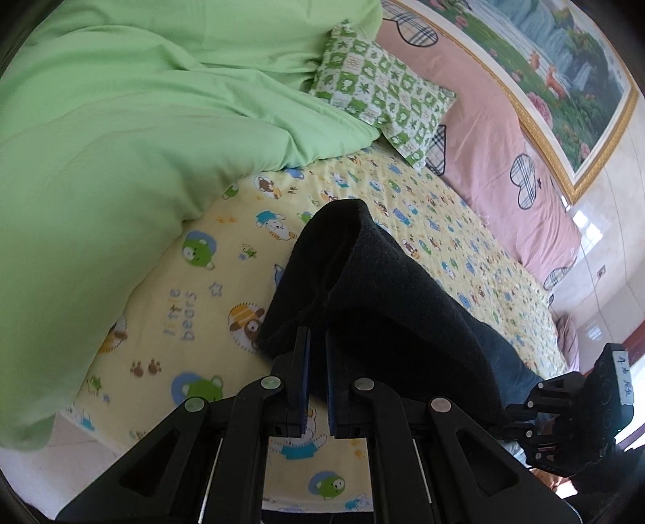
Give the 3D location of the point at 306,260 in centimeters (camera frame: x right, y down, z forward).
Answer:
(-0.7, -0.6, 15.7)

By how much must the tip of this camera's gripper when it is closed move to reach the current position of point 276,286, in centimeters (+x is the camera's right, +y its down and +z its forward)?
(-2.7, -2.4, 3.2)

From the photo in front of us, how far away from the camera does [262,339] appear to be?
0.436 feet

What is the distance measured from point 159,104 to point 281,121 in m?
0.132

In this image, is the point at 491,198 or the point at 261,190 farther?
the point at 491,198

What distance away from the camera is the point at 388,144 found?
555 millimetres

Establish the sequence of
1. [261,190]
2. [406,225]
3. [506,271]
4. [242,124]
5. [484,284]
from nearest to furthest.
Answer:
[242,124] → [261,190] → [406,225] → [484,284] → [506,271]

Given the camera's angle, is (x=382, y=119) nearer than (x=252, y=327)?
No

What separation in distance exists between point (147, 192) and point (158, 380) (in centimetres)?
9.0

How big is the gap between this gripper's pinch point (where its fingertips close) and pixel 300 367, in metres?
0.047

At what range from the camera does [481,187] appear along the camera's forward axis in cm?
59.6

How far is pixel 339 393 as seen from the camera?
74 mm

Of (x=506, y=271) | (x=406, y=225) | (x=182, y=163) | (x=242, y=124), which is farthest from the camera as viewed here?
(x=506, y=271)

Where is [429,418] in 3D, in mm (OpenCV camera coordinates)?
(35, 46, 61)

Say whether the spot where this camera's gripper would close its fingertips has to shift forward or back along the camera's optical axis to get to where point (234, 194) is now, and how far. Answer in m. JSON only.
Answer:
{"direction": "forward", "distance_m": 0.063}

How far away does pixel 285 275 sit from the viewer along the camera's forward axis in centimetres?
15.6

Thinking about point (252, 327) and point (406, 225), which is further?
point (406, 225)

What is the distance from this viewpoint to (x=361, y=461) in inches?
4.72

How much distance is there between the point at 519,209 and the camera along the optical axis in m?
0.617

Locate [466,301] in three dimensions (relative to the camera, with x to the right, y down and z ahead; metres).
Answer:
(0.234, 0.049, 0.338)

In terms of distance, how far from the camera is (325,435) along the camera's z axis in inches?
4.80

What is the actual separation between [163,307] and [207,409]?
0.072 m

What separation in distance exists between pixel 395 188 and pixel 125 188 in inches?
17.14

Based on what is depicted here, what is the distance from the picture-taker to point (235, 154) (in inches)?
5.65

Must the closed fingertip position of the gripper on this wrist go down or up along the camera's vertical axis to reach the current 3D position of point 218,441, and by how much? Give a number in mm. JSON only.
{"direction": "down", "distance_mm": 21}

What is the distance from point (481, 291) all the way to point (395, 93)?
17.37 inches

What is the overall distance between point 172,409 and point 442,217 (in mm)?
560
